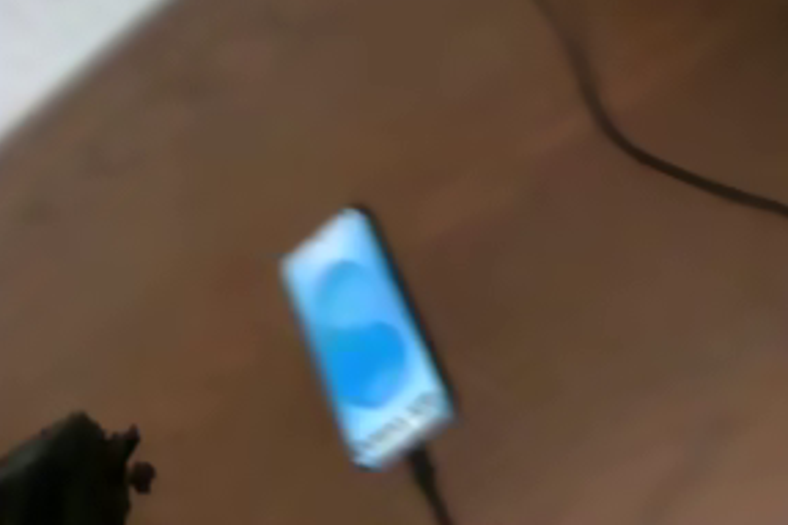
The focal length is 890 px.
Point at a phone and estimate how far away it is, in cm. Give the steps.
Location: (385, 388)
Endpoints: (321, 229), (408, 449)
Size in pixels = √((408 − 321)² + (449 − 229)²) = 237 px
Actual size ≈ 15.8 cm
Distance = focal length × actual size ÷ size in pixels = 890 × 15.8 ÷ 237 = 59.3 cm
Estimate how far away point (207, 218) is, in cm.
66.5
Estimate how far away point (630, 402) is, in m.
0.481
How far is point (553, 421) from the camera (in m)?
0.498
